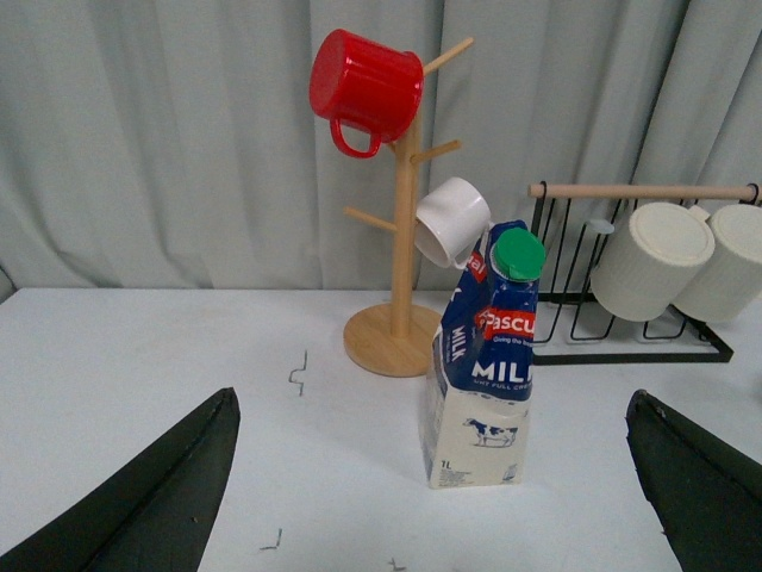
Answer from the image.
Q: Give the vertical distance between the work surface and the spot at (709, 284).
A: 4.2 inches.
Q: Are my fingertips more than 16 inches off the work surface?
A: Nope.
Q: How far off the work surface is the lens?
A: 13.1 inches.
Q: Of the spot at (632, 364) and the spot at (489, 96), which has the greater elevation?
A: The spot at (489, 96).
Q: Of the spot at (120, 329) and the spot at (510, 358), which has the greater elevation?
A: The spot at (510, 358).
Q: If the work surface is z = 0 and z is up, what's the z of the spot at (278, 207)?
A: 5.0 inches.
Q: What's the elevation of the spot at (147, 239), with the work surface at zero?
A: 3.2 inches.
